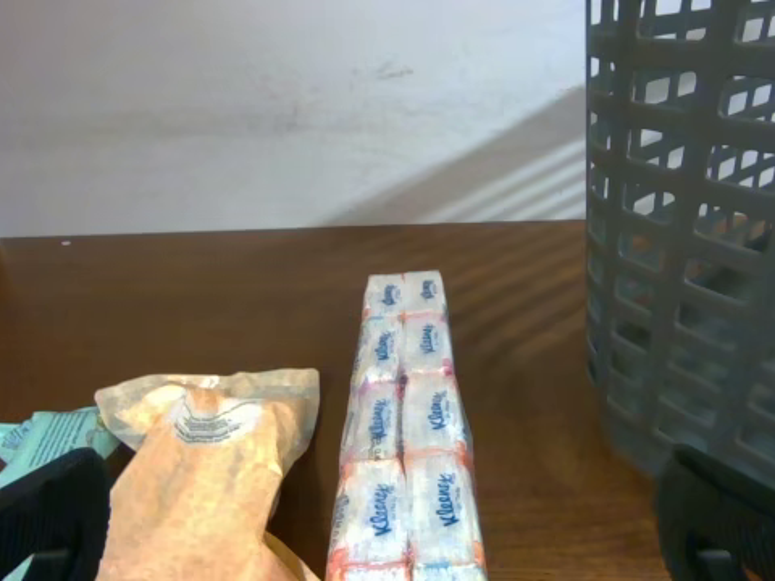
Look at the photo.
Please say which is closer to the gripper's fingertips: the long Kleenex tissue pack or the tan paper pouch. the long Kleenex tissue pack
For a robot that picked up the long Kleenex tissue pack, which way would it carry it to reach the teal packet, left or right in the frame? left
Looking at this image, if the gripper moves 8 inches forward, will the fingertips stop short of the teal packet? Write 1 for yes and 0 for no. 0
